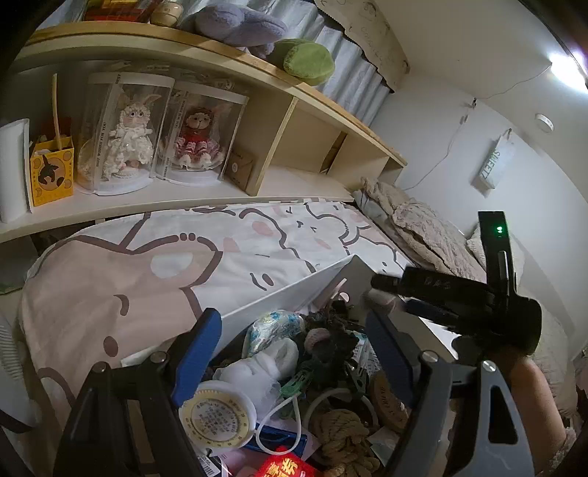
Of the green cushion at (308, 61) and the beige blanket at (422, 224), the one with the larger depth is the beige blanket.
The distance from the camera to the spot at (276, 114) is 40.6 cm.
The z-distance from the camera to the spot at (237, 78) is 33.5 cm.
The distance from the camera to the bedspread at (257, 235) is 42.0 cm.
